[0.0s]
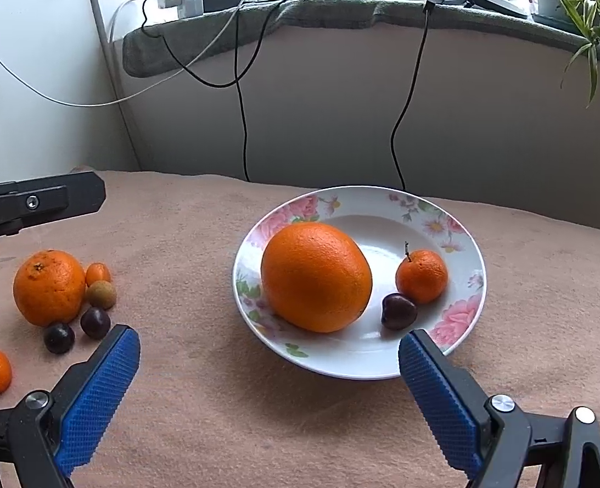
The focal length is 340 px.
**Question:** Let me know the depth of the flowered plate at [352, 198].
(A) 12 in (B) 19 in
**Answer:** (A) 12 in

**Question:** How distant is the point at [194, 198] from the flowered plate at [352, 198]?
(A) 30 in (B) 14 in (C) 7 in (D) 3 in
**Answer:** (C) 7 in

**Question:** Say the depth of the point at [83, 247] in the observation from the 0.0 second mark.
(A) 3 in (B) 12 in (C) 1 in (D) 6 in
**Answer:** (B) 12 in

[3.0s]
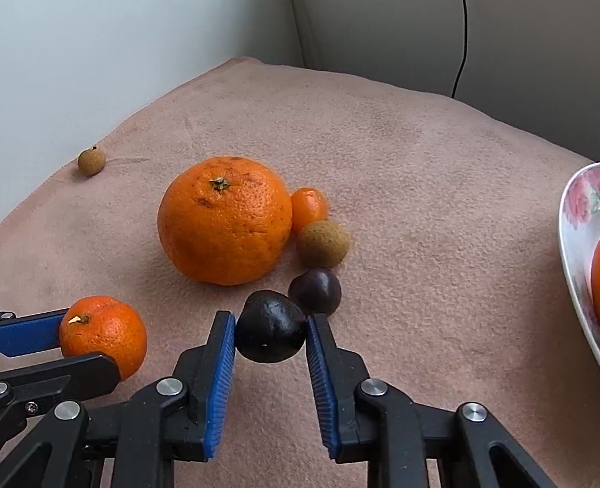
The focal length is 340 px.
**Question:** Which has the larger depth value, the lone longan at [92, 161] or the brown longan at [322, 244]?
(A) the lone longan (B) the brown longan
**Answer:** (A) the lone longan

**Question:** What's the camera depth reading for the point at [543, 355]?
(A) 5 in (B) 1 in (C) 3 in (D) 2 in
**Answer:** (A) 5 in

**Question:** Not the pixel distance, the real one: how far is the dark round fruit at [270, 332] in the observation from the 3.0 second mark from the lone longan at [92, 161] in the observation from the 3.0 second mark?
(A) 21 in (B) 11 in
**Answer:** (B) 11 in

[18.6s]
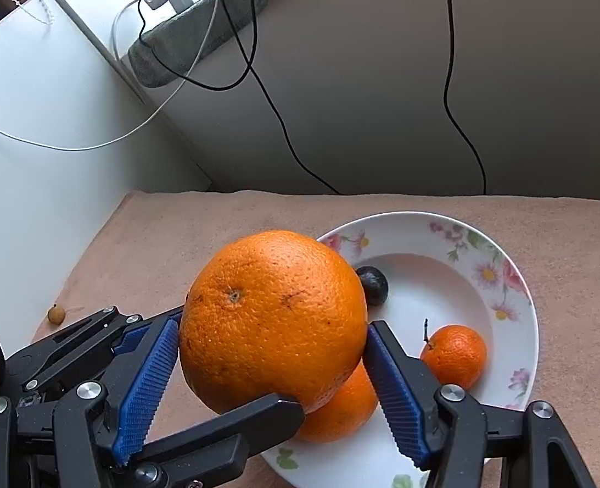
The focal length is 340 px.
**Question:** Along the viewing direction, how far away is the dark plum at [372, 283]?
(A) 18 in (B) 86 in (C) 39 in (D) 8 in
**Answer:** (D) 8 in

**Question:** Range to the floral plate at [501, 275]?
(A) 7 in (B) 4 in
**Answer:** (A) 7 in

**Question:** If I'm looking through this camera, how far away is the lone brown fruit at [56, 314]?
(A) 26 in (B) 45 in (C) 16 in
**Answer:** (C) 16 in

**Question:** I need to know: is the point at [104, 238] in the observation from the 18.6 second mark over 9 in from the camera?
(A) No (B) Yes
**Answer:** (B) Yes

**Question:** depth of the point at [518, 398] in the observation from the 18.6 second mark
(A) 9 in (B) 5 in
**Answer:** (B) 5 in

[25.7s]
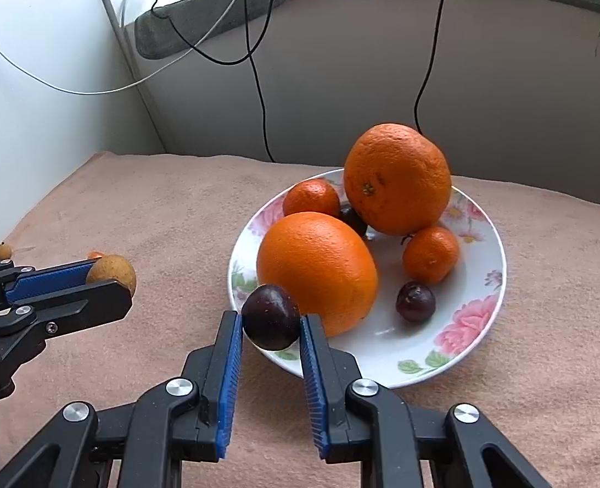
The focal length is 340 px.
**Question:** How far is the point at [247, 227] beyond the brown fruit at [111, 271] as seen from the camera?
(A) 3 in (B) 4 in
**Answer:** (B) 4 in

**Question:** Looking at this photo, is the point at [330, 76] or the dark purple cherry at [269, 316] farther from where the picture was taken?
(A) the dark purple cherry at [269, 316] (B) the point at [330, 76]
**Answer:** (B) the point at [330, 76]

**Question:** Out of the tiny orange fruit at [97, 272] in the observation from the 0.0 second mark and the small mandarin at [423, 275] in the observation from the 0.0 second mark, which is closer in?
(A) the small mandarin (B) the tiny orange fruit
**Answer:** (A) the small mandarin

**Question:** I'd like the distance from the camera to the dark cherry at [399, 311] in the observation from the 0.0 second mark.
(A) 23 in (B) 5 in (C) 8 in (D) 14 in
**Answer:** (C) 8 in

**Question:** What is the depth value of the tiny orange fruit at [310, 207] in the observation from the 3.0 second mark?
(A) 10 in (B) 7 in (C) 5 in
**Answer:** (B) 7 in

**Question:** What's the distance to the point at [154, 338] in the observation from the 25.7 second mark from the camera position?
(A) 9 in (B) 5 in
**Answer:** (A) 9 in

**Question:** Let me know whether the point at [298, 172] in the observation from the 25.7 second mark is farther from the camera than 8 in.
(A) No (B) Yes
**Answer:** (B) Yes

